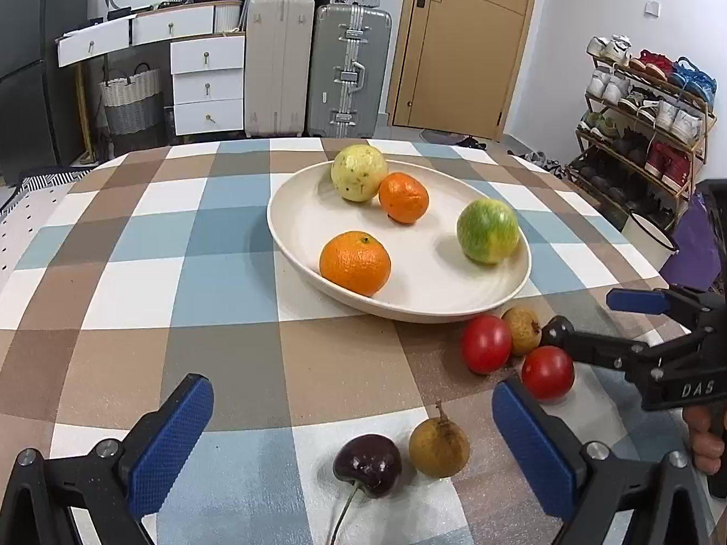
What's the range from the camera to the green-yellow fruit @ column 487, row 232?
9.8 in

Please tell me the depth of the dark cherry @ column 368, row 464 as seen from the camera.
5.1 in

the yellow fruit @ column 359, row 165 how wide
2.0 in

